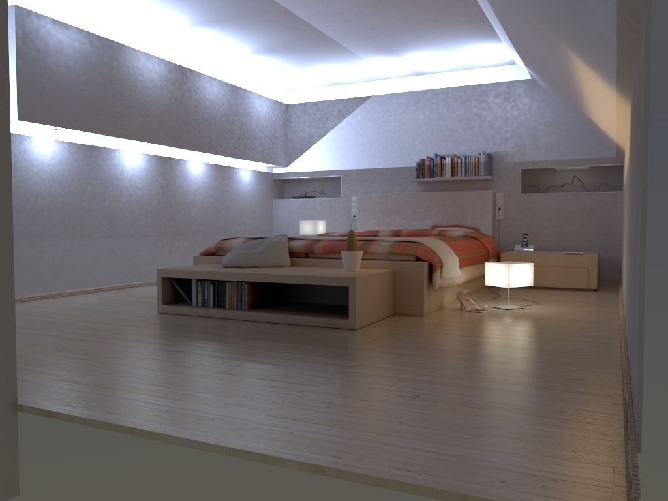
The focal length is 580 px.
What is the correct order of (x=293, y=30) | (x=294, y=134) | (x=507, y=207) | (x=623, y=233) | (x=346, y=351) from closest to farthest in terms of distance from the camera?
1. (x=346, y=351)
2. (x=623, y=233)
3. (x=293, y=30)
4. (x=507, y=207)
5. (x=294, y=134)

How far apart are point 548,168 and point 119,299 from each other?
470 centimetres

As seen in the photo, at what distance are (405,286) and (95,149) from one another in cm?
311

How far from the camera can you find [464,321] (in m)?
3.62

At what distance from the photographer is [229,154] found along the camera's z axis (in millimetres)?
6568

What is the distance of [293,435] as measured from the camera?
1.67 metres

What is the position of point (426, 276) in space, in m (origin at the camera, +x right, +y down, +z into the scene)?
(0.61, 0.18, 3.85)

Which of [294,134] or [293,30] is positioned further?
[294,134]

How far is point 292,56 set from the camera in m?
6.10

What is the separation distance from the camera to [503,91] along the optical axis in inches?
254

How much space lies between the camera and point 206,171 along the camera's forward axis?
6.55 meters

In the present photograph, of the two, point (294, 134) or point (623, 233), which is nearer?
point (623, 233)

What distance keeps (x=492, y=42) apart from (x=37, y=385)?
198 inches

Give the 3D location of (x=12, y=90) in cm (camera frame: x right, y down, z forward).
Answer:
(-236, -118, 425)

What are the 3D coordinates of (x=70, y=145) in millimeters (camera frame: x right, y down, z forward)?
(-2239, -894, 4909)

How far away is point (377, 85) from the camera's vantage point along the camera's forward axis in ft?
23.3

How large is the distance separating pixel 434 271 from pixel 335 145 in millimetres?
3885

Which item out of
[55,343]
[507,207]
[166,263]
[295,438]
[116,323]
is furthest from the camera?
[507,207]

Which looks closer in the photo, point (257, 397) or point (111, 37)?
point (257, 397)

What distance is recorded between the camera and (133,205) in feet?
18.3

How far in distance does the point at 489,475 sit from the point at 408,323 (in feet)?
7.16

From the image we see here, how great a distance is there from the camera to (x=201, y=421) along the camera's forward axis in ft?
5.89

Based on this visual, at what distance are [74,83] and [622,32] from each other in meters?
4.11
